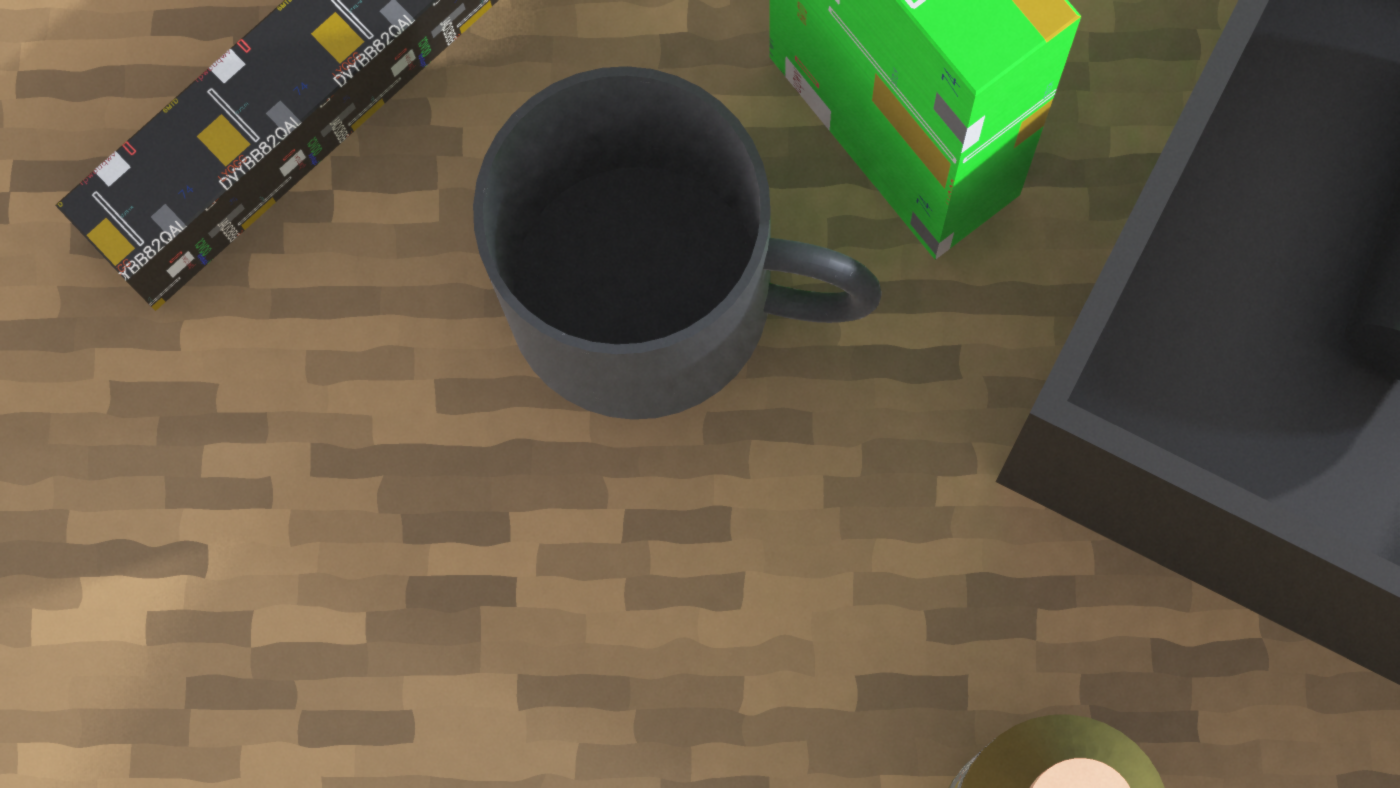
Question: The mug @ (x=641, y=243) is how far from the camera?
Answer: 91.0 centimetres

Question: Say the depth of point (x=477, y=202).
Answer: 81.2 centimetres

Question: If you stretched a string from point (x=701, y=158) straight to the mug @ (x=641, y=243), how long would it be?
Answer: 4.3 centimetres

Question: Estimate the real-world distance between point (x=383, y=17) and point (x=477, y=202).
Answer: 10.6 centimetres

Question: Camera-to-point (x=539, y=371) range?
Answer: 88.9 centimetres

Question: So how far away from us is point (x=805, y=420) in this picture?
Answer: 90.1 centimetres

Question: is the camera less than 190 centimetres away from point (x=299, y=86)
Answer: yes

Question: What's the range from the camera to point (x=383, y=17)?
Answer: 88.6 centimetres

